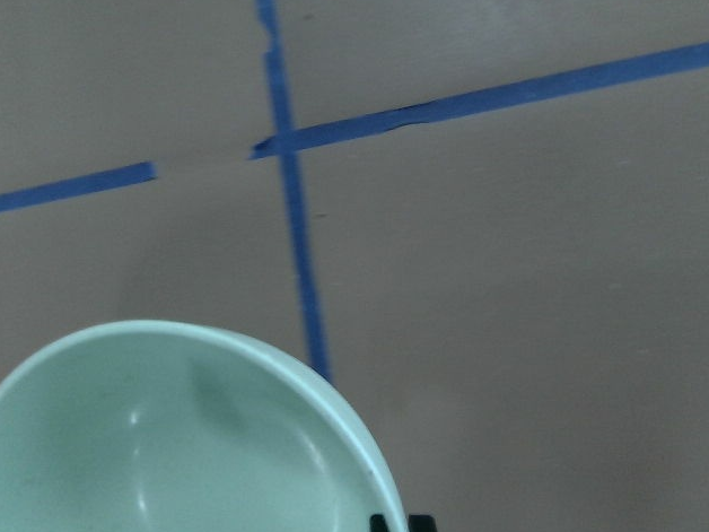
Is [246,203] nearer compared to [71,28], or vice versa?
[246,203]

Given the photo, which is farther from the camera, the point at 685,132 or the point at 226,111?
the point at 226,111

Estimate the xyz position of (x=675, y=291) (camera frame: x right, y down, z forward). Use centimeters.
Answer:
(13.2, 1.1, 21.3)

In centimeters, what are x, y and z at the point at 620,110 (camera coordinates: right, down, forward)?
(11.2, -6.6, 21.8)

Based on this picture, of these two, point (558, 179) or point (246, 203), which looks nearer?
point (558, 179)

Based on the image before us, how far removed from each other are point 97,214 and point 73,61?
0.083 metres

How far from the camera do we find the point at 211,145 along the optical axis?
0.850ft

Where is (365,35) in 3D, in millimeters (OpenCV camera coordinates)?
(5, -108, 243)

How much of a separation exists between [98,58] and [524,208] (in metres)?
0.230

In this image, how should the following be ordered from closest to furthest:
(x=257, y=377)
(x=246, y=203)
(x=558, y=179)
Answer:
(x=257, y=377) < (x=558, y=179) < (x=246, y=203)

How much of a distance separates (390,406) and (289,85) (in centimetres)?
15.8

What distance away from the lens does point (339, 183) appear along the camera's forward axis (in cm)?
24.5

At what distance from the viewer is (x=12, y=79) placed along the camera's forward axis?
28.6 cm

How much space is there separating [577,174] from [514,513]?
0.486 feet

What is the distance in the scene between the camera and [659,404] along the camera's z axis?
21.3cm

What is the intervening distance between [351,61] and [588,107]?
0.353ft

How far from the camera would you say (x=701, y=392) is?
210mm

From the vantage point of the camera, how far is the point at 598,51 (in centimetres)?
22.1

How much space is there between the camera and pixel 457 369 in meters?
0.231

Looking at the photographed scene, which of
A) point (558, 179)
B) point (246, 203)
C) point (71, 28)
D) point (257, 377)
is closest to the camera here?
point (257, 377)

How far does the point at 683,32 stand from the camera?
0.214 metres

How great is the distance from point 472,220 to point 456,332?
5.0cm

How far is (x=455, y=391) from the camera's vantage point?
0.231 meters
